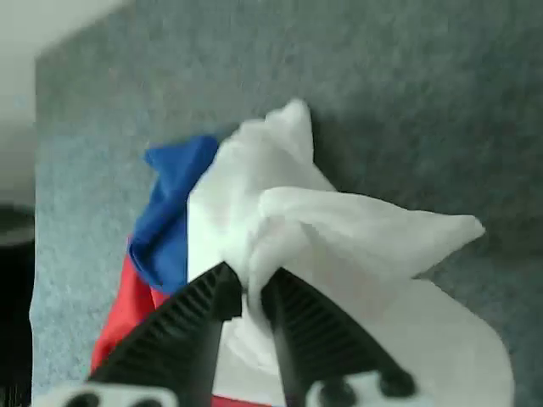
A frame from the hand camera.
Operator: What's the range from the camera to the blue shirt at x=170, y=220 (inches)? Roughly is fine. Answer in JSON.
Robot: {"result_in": 11}
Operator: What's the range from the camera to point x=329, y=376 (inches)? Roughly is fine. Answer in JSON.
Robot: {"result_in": 3}
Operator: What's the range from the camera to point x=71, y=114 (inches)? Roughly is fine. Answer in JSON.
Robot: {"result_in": 17}
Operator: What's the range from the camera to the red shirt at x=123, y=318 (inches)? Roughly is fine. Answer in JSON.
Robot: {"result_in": 11}
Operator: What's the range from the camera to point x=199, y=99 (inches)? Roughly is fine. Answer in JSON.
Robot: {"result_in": 14}
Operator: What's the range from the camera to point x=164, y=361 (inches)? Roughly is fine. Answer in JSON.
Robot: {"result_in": 3}
